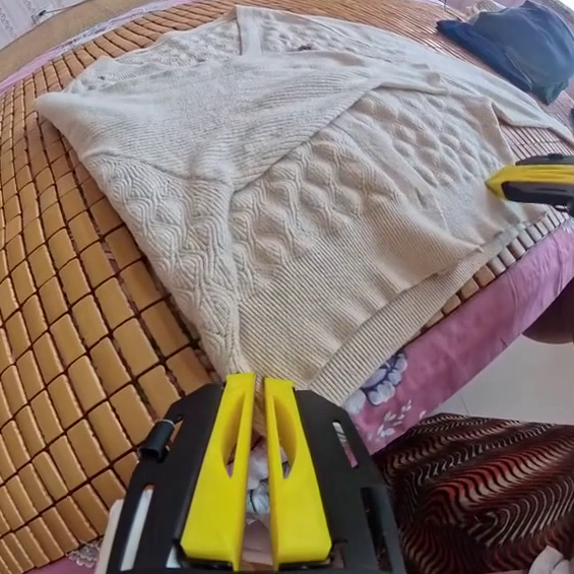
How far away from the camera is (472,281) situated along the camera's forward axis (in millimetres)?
218

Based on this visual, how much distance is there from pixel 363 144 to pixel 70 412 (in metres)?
0.328

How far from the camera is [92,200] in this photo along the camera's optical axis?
0.227 meters

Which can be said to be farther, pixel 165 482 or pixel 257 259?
pixel 257 259

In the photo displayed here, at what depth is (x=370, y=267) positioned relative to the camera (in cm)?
20.8

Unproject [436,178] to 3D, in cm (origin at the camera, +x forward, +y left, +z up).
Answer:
(25.2, -13.9, 11.1)

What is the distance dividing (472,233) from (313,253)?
0.154 meters

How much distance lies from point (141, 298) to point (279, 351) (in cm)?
10.8

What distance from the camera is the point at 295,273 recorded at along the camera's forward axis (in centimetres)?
19.9

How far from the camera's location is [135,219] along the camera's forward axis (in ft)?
0.676

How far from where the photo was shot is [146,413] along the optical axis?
0.162m

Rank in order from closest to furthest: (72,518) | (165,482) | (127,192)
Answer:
(165,482) → (72,518) → (127,192)

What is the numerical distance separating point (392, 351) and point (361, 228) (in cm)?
9.4

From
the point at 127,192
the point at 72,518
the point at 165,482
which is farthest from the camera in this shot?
the point at 127,192

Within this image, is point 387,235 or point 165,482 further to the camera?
point 387,235

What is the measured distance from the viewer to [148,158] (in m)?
0.233

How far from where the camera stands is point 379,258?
0.694 ft

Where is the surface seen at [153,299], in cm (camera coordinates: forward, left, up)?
(19.5, 9.6, -0.5)

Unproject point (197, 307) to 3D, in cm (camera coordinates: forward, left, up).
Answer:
(18.4, 5.9, -1.2)

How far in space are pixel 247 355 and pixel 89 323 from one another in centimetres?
12.5

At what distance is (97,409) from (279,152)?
0.246 metres

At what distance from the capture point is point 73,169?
0.251 metres

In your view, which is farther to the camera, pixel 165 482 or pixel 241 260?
pixel 241 260
